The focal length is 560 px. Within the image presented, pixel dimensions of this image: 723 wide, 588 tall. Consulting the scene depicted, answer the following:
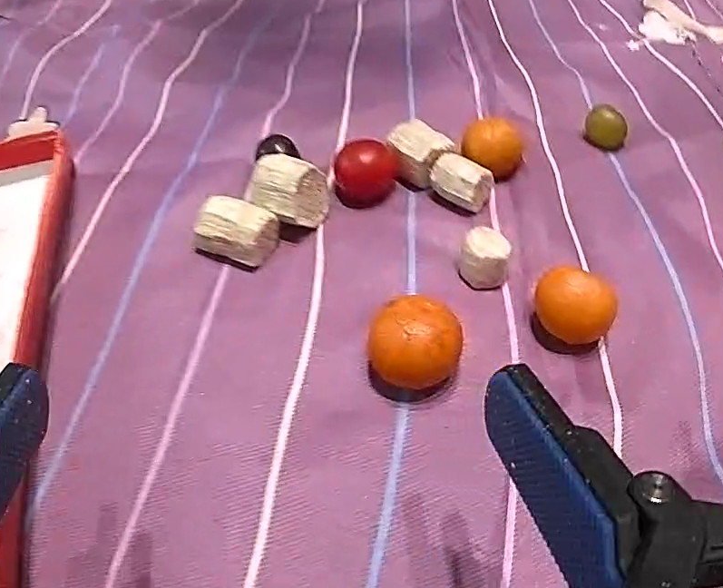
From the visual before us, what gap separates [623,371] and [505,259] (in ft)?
0.237

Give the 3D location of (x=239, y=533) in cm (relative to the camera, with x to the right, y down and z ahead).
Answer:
(-3.9, 8.5, 17.9)

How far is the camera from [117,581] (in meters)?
0.164

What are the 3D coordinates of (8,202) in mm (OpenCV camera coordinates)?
(-219, -52, 295)

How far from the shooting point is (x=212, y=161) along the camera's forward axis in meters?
0.310

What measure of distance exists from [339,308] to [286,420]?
0.190ft

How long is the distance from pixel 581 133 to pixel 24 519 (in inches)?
14.07

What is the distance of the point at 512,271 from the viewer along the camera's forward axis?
0.254m

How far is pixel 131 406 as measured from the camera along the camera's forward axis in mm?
211

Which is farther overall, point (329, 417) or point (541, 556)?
point (329, 417)

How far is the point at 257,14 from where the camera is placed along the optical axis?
46.0 cm

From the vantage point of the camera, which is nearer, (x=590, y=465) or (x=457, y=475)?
(x=590, y=465)

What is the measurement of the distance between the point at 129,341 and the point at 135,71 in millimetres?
247

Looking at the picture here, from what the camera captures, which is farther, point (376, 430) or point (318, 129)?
point (318, 129)

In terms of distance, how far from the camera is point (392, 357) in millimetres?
201

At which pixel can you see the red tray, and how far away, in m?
(40, 273), 0.233 m

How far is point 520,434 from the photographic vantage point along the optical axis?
0.343 ft

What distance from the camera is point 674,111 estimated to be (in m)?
0.327
